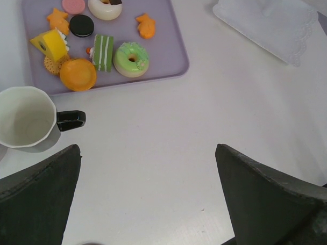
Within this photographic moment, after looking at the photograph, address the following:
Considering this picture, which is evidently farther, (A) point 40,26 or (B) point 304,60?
(B) point 304,60

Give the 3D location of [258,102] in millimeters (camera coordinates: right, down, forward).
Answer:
(210, -46, 525)

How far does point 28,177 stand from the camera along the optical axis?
0.088m

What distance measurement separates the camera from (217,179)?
45.6 centimetres

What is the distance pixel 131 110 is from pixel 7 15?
29.7 centimetres

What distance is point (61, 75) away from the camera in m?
0.393

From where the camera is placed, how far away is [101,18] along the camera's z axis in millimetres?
455

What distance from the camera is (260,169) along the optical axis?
101mm

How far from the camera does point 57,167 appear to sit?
0.109 meters

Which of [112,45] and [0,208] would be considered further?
[112,45]

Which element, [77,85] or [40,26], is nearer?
[77,85]

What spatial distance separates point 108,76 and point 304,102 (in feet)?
1.498

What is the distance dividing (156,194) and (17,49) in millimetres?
369

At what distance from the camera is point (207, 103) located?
19.26 inches

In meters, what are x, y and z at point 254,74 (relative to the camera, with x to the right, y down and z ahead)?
(0.208, -0.109, 0.539)

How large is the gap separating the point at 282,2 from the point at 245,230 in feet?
2.231

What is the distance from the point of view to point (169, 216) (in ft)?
1.362
